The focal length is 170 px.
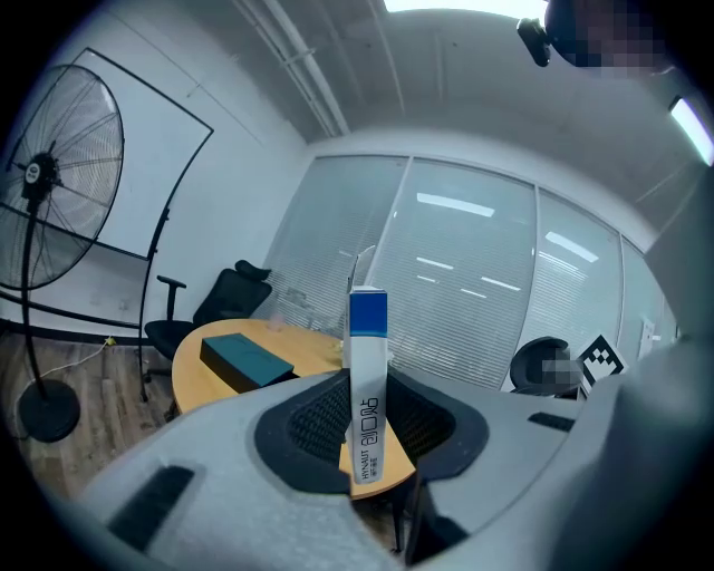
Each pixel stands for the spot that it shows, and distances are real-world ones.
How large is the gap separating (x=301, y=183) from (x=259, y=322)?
1.48 meters

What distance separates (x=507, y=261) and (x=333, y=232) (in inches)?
51.14

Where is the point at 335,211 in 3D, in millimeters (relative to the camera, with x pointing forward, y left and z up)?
(1375, 218, 639)

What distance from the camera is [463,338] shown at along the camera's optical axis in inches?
36.50

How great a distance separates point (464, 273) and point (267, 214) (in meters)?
1.78

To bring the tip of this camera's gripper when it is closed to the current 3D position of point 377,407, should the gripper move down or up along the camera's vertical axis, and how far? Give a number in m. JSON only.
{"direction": "down", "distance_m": 0.023}

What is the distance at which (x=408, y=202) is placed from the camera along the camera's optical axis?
3.875 feet

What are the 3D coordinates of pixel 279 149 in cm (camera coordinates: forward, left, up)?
(138.1, 84.6, 141.7)

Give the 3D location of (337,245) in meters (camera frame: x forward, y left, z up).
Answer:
(1.310, 0.183, 0.314)

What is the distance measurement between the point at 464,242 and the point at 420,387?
119.8 cm

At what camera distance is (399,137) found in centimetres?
131.6

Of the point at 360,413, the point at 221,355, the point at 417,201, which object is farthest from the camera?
the point at 417,201

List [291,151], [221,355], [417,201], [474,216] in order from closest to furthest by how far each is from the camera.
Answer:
[221,355], [474,216], [417,201], [291,151]

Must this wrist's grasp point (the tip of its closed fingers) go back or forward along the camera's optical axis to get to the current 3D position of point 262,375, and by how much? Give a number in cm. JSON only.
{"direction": "forward", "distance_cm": 24.4}

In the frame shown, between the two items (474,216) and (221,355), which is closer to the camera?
(221,355)

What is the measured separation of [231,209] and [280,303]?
3.131 feet

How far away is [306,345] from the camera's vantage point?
31.89 inches

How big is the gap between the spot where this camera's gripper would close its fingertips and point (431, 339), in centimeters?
102.5

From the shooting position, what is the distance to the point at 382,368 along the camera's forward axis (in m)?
0.09

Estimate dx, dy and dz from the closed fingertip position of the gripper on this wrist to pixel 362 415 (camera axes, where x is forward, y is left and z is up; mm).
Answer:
(-20, 7, -28)

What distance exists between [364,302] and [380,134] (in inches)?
80.61

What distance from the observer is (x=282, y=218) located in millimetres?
1570

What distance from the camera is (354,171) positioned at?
4.580 feet

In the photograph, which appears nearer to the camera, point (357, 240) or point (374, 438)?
point (374, 438)

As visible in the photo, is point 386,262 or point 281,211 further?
point 281,211

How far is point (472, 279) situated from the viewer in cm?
96.4

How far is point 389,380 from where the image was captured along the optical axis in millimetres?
94
